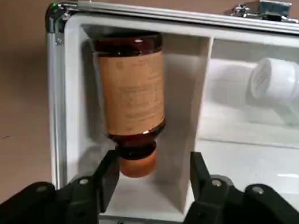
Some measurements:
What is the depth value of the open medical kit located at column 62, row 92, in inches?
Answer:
5.4
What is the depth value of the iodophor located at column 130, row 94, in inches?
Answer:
4.9
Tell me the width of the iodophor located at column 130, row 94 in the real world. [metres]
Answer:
0.036
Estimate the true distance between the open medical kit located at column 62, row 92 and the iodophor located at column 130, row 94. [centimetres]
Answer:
4.5
